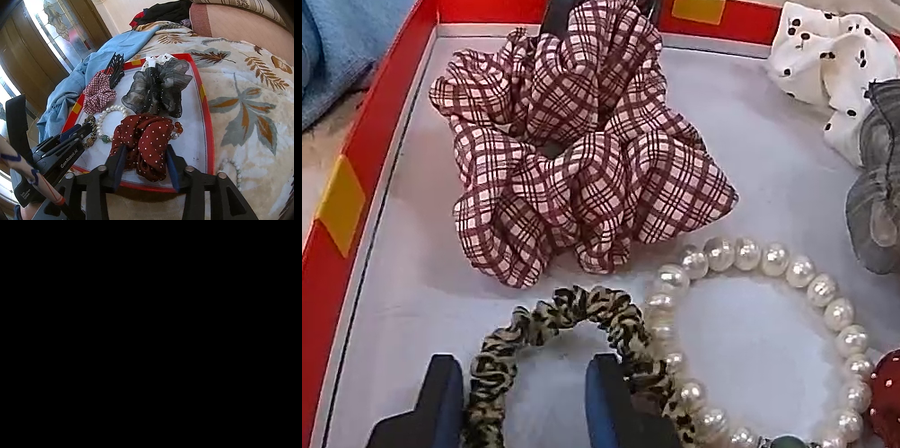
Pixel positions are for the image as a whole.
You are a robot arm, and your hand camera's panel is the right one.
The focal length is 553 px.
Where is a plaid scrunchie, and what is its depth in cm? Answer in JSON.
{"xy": [584, 158], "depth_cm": 13.5}
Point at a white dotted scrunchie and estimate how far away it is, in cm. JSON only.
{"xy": [836, 59], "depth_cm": 18.4}
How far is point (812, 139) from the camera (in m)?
0.199
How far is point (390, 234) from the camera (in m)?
0.165
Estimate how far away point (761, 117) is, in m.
0.207
